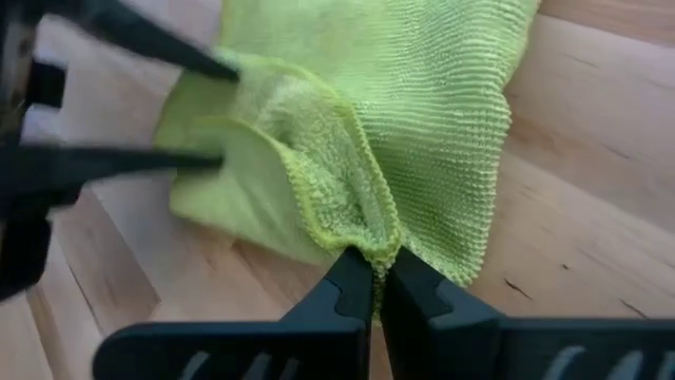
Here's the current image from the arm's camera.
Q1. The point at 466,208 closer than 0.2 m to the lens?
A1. Yes.

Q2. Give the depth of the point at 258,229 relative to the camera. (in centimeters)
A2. 13.7 cm.

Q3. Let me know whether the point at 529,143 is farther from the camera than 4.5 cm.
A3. Yes.

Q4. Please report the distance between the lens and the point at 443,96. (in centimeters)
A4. 10.8 cm.

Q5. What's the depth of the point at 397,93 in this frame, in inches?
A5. 4.7 in.

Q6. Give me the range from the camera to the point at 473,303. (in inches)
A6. 2.5 in.

